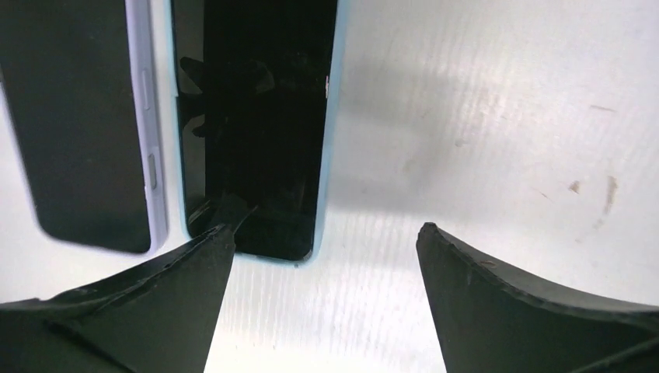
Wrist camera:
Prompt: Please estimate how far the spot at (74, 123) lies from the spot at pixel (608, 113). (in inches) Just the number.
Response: 9.8

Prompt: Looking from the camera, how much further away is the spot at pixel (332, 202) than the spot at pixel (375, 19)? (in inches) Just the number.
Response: 1.3

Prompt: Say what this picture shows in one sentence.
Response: A wrist-camera view of two phones with dark screens lying next to each other on a marked white surface, with two black gripper fingers in the foreground.

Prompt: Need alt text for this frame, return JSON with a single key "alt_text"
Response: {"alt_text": "Two phones with dark screens side by side on a scuffed white surface, with black gripper fingers at the bottom"}

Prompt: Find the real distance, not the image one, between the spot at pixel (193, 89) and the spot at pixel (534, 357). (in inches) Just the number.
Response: 6.2

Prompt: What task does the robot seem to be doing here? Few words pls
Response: Handling or arranging phones

